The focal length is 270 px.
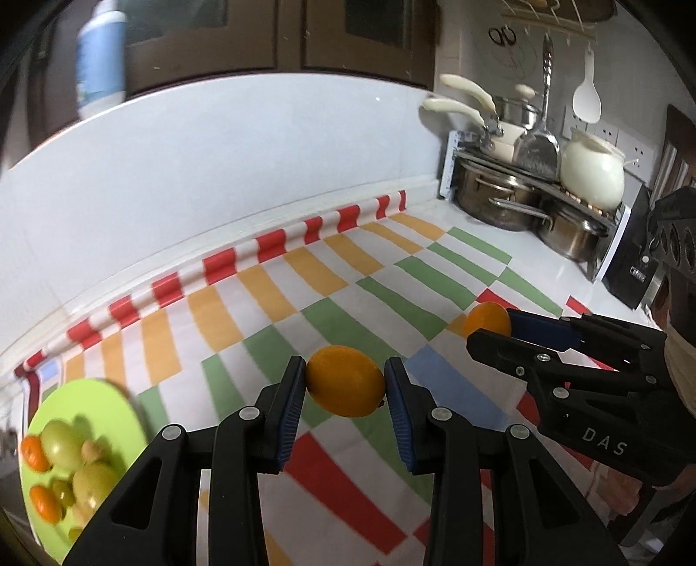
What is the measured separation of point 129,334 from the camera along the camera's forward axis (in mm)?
241

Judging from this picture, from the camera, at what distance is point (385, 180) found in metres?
0.454

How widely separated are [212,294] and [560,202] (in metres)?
0.643

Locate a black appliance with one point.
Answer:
(630,265)

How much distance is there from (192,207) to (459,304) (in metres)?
0.338

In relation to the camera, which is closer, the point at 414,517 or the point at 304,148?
the point at 414,517

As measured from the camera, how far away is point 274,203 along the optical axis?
1.117 feet

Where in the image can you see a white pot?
(593, 172)

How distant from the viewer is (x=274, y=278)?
326 mm

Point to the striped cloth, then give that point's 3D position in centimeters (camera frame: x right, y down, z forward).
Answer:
(304, 283), at (-4.9, -1.5, 31.9)

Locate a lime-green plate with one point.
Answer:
[108, 396]

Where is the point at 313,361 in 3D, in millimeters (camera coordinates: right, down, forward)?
(-13, 28, 112)

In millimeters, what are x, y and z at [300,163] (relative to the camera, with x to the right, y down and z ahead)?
(-60, -182, 331)

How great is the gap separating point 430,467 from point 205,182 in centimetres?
32.8

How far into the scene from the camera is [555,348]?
12.8 centimetres

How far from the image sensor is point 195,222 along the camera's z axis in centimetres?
27.9

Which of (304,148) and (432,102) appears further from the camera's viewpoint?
(432,102)

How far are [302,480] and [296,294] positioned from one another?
0.200 meters

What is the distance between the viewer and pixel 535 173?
0.369 metres

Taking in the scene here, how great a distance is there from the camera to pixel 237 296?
297 millimetres

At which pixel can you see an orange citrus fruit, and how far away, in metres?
[345,381], 0.105 metres
